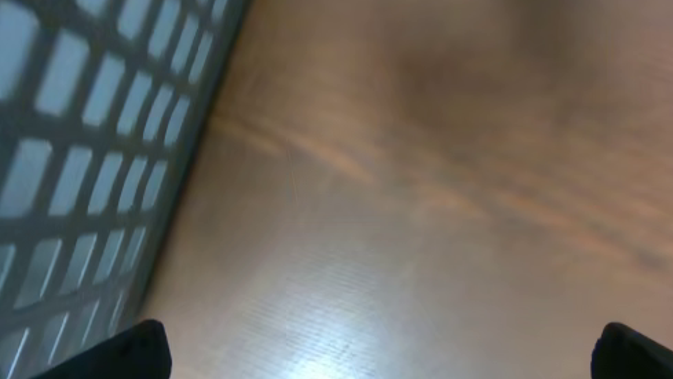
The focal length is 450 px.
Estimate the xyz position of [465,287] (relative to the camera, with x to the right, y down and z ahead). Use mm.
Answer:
(80, 60, 269)

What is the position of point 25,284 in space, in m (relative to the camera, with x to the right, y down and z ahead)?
(-0.113, 0.035, 0.172)

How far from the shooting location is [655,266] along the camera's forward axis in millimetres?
250

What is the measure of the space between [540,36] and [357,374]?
9.45 inches

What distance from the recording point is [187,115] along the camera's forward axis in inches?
10.27

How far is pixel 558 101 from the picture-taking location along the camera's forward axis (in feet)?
0.870

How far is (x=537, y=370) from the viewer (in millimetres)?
258

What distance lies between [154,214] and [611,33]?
11.64 inches

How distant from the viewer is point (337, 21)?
0.292 metres

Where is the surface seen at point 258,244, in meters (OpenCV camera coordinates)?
(-0.049, 0.035, 0.293)

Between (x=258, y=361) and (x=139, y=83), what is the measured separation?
182 millimetres

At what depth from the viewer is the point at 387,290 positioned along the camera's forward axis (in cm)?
27.7

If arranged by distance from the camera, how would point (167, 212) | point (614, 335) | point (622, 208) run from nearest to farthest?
1. point (614, 335)
2. point (622, 208)
3. point (167, 212)

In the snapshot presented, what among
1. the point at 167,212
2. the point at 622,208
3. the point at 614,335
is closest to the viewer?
the point at 614,335

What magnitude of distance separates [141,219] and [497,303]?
0.209 m

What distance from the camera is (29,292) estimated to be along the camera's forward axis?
0.580 ft

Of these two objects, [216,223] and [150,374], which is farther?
[216,223]

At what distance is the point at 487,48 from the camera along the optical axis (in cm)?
27.4

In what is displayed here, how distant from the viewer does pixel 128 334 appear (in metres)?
0.092

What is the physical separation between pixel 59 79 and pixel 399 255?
19.5cm

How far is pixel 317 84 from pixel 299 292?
0.134 metres

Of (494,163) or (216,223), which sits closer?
(494,163)

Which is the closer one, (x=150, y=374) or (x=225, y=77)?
(x=150, y=374)
